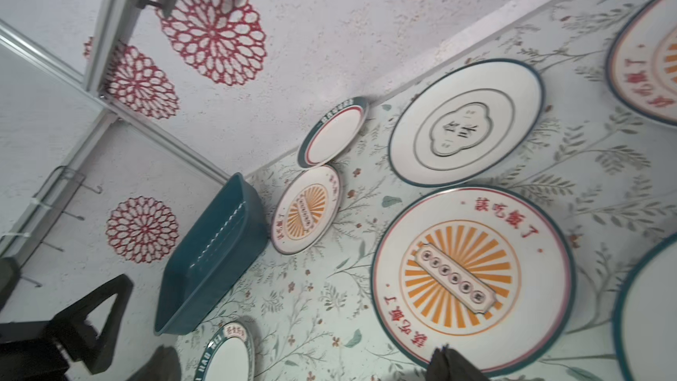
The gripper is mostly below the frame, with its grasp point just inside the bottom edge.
My fingers vs the dark teal plastic bin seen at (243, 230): how far apart, left to right? Round it. Say it as you would aloud. -> left: twelve centimetres
My fingers vs the thin-ringed plate seen at (490, 242): how far apart, left to right? Round it. Say it as you would aloud. -> right: eighteen centimetres
Can you tell me the distance from the gripper's fingers to the ringed plate seen at (309, 202)? Round it. Say it as you would aloud. -> forty-one centimetres
What's the distance from my viewpoint to the thin-ringed plate seen at (490, 242)? Round it. Say it as you would aloud. -> twenty-six centimetres
Teleop check — nudging the hand 69 centimetres forward, would it still be short of the dark teal plastic bin? -> no
